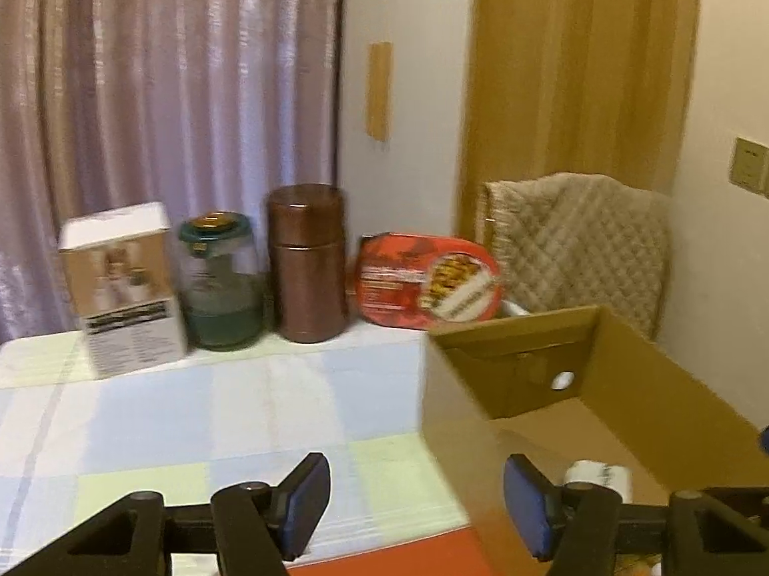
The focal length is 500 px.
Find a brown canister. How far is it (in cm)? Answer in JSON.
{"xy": [307, 215], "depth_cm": 57.9}
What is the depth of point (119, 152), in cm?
115.3
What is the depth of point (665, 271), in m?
0.984
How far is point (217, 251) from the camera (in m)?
0.558
